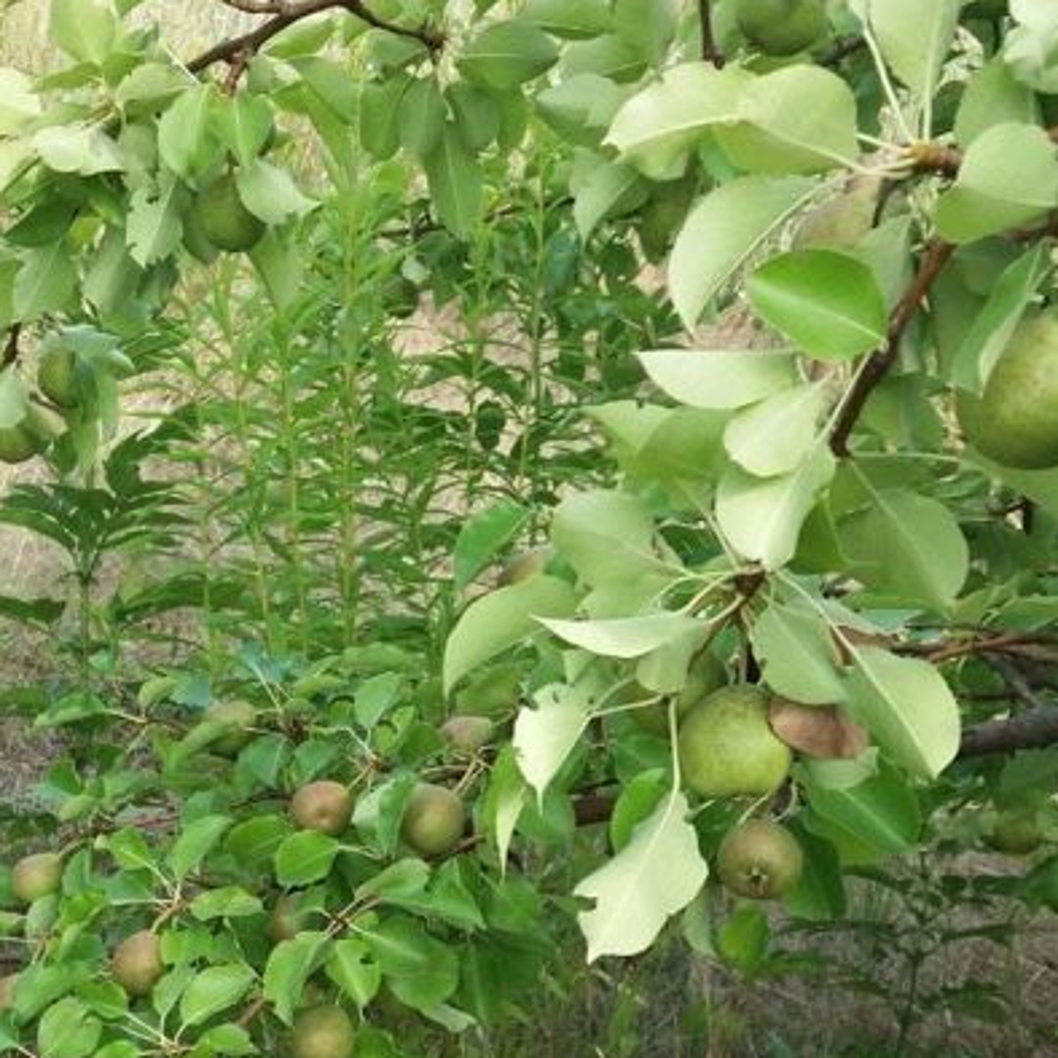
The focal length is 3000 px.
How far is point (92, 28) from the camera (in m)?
1.126
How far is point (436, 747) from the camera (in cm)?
125.6
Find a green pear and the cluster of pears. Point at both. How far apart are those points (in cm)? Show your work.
Green pear: pixel (1035, 393), depth ≈ 80.8 cm
Cluster of pears: pixel (747, 774), depth ≈ 87.9 cm
Difference in the image plane ≈ 12.4 cm
Depth difference = 87.9 - 80.8 = 7.1 cm
Total distance = √(difference in the image plane² + depth difference²) = √(12.4² + 7.1²) = 14.3 cm
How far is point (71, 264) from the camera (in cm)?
117.5
